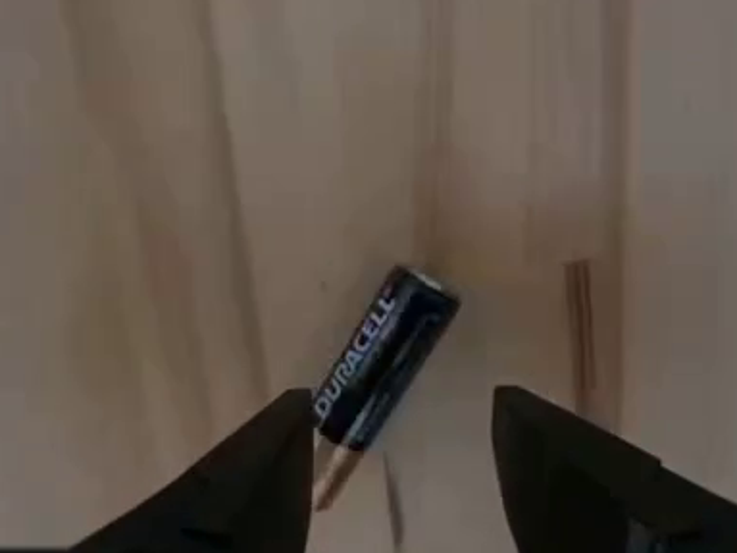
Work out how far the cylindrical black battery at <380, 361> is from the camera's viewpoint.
Approximately 0.11 m

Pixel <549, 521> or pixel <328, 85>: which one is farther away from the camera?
Pixel <328, 85>

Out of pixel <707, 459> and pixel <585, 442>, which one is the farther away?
Pixel <707, 459>

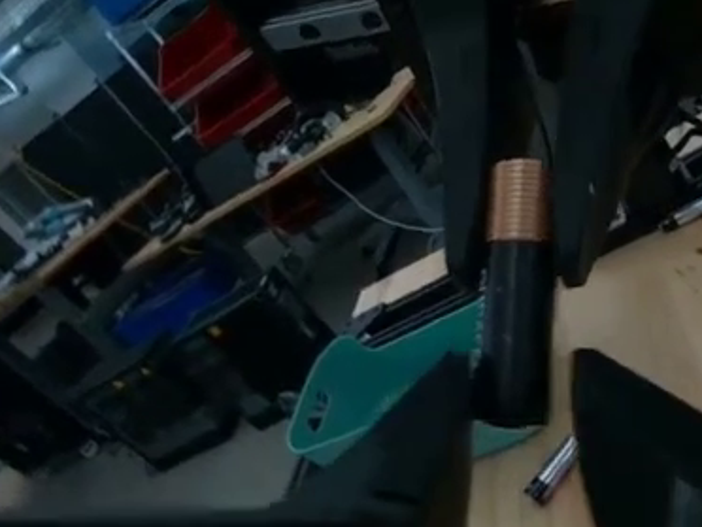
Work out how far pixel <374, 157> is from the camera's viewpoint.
Approximately 2.91 m

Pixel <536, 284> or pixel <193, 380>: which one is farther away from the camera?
Pixel <193, 380>

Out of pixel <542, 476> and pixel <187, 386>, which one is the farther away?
Pixel <187, 386>

